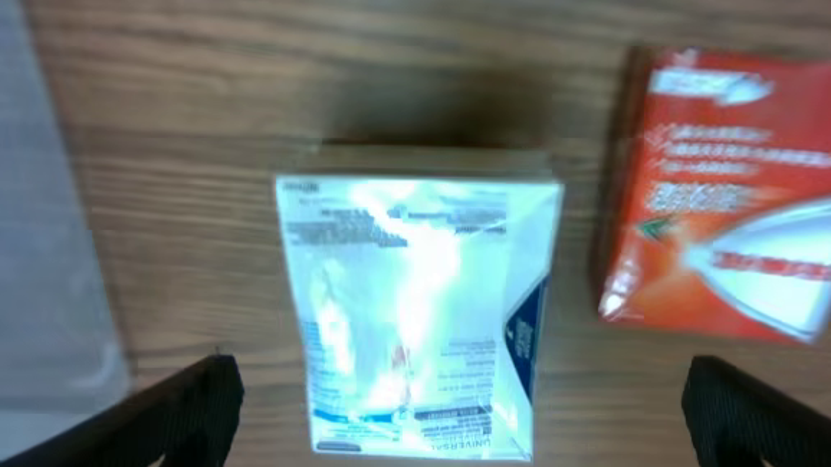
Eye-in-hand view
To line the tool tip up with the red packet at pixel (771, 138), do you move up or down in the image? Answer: up
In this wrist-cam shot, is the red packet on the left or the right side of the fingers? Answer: right
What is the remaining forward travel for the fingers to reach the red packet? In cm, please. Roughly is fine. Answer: 5
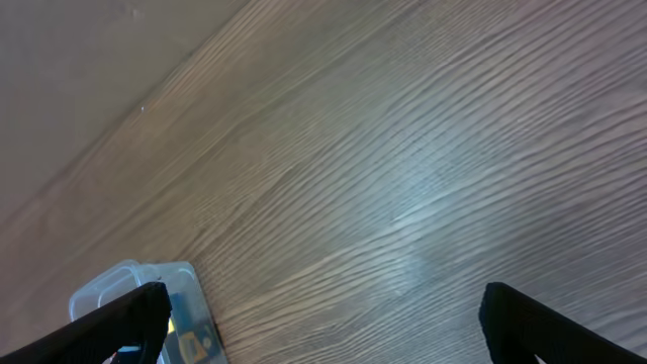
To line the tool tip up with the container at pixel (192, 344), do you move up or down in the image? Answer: down
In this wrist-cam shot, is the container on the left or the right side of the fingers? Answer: left
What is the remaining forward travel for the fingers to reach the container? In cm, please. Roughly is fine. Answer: 21
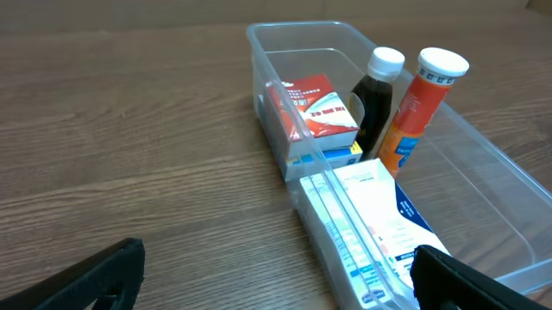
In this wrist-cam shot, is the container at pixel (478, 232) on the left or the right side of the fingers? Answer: right
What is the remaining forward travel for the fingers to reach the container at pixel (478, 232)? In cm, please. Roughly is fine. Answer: 13
